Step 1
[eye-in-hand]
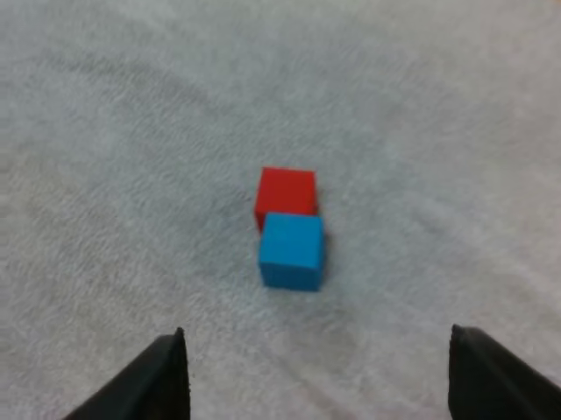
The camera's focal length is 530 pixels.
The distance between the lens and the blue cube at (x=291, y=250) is 0.337 m.
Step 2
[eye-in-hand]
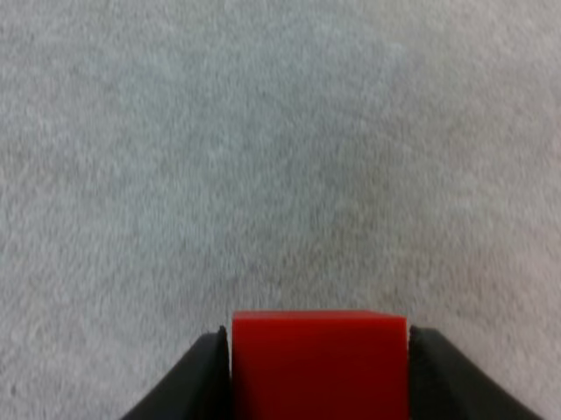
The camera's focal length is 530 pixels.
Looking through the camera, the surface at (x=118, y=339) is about 0.271 m away.
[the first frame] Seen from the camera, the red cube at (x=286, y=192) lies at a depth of 0.353 m.
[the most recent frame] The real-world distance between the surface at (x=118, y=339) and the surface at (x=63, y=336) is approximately 0.027 m.
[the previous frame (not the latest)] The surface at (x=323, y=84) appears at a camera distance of 0.471 m.
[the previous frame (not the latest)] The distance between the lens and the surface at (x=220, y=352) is 0.354 m.
